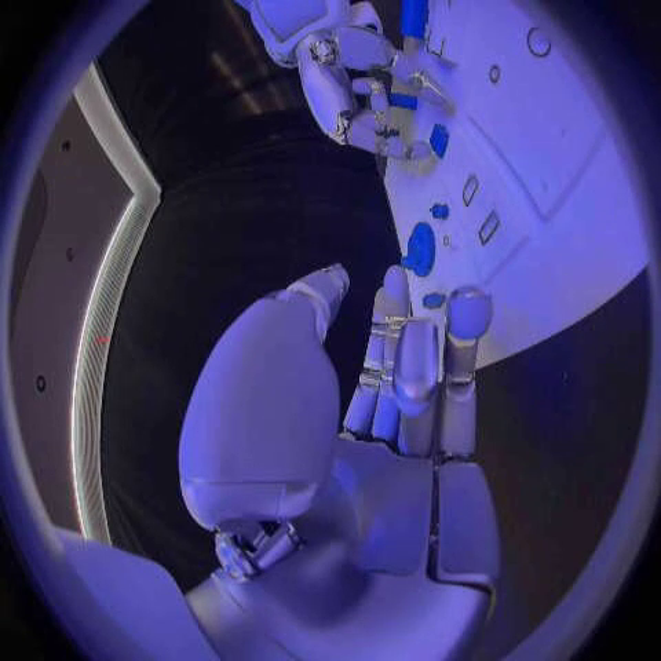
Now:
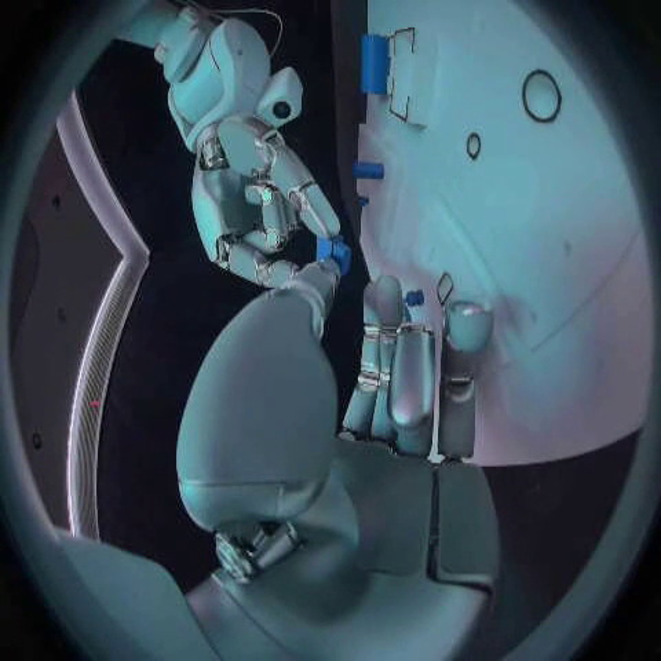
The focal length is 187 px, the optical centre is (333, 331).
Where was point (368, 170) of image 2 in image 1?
[401, 101]
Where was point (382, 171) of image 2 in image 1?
[415, 103]
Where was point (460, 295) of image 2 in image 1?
[483, 191]
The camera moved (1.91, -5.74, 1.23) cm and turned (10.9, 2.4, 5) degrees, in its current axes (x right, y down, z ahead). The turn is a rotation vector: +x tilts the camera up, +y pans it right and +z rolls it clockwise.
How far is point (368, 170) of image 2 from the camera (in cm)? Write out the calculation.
Match in image 1: (401, 101)
Lens distortion: too large to triangulate
Depth ≈ 19.6 cm
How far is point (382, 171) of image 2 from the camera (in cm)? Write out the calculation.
Match in image 1: (415, 103)
Lens distortion: too large to triangulate
Depth ≈ 19.7 cm
